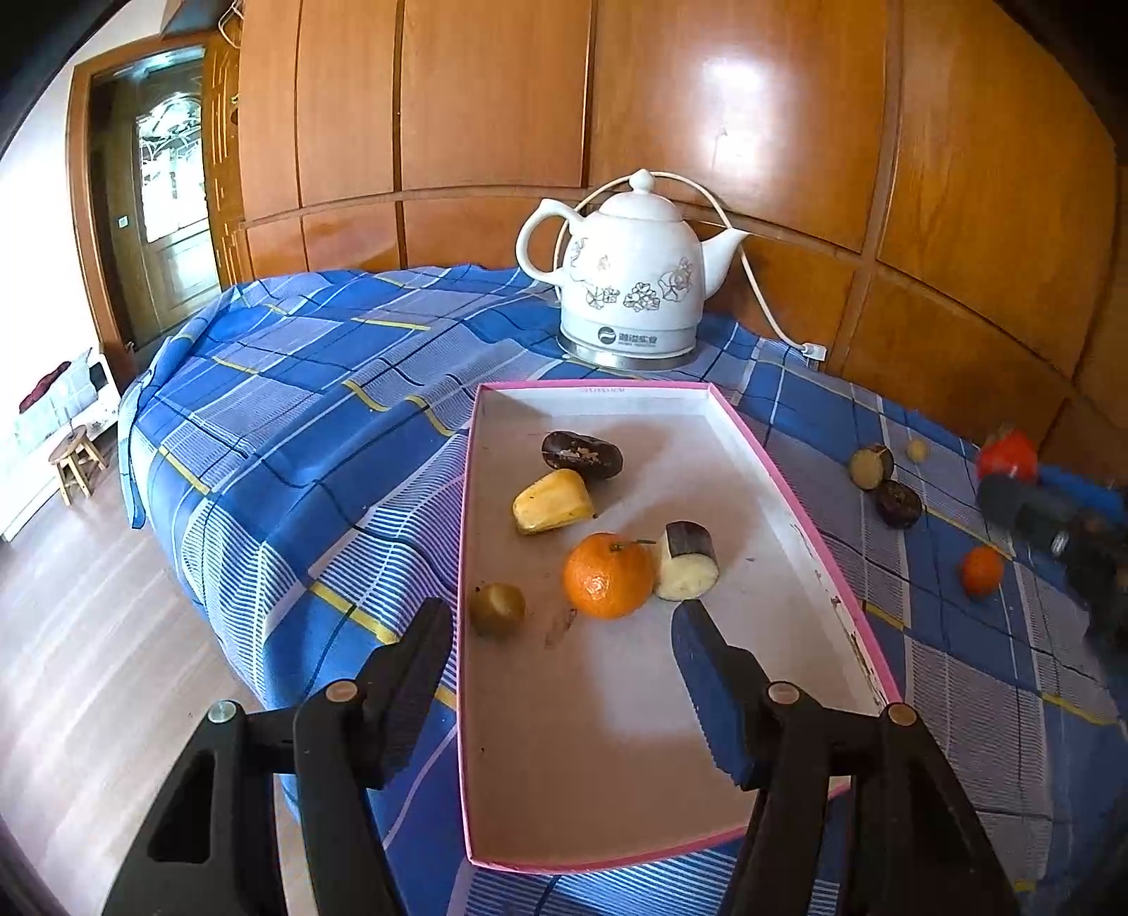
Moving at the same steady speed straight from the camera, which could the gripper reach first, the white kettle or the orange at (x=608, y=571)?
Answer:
the orange
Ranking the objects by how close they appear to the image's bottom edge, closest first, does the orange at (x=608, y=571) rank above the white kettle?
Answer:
yes
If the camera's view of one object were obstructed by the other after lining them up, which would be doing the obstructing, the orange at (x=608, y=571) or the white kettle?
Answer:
the orange
